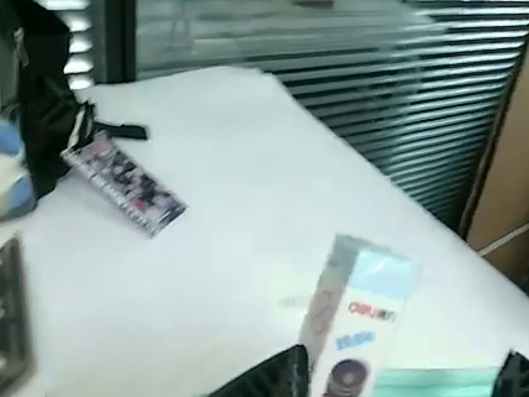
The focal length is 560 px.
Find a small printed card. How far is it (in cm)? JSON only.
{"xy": [151, 205], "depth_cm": 47.4}
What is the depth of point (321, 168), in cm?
58.6
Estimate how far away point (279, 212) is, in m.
0.522
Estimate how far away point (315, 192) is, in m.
0.555
